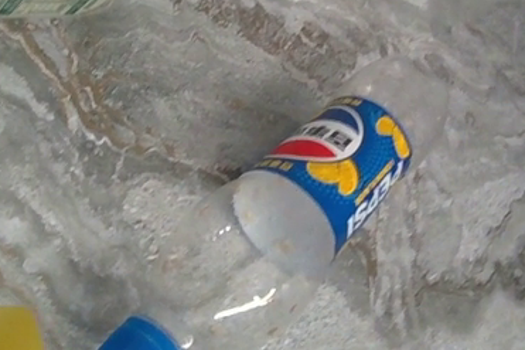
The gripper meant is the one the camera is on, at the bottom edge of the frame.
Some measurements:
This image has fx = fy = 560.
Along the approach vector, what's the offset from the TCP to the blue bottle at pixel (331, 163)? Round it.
6 in

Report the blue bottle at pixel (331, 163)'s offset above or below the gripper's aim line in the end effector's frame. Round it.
down by 2 in

